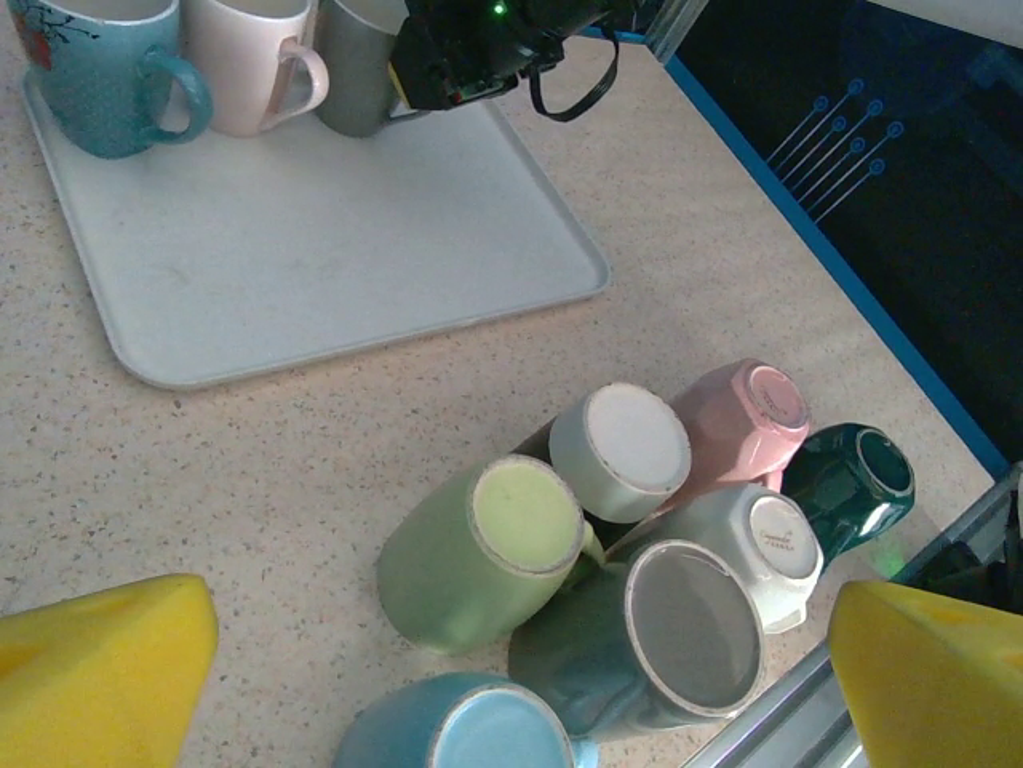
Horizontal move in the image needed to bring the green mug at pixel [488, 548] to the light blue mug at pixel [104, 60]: left.
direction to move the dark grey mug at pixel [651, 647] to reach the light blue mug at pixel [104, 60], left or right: left
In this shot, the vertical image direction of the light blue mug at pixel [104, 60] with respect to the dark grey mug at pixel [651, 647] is up.
